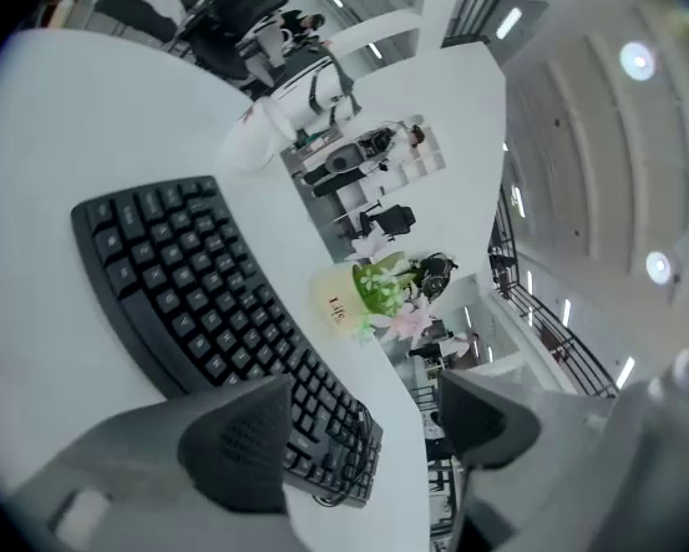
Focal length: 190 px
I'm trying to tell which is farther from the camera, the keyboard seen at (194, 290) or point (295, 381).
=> point (295, 381)
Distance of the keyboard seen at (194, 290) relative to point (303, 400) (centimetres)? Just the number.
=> 16.7
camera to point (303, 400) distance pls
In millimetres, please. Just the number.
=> 199
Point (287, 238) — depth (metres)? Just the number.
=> 0.306
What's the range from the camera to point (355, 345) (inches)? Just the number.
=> 15.1
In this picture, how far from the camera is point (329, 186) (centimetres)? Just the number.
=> 218.6
